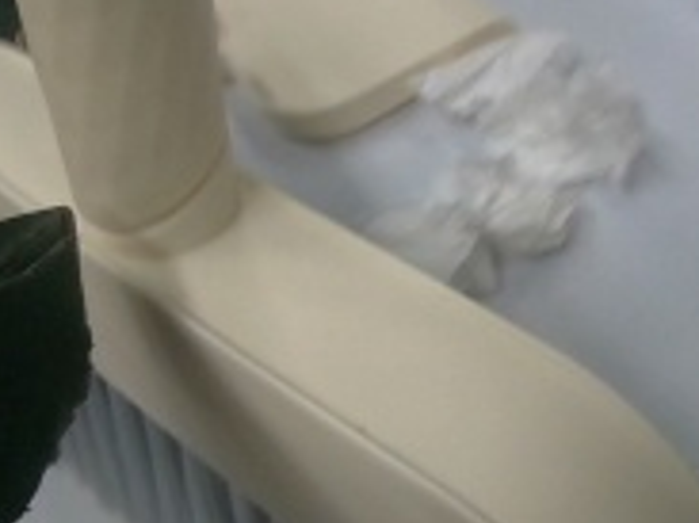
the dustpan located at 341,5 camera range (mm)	362
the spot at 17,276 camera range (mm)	75
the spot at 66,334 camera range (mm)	84
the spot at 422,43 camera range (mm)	332
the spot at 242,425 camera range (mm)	103
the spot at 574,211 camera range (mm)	266
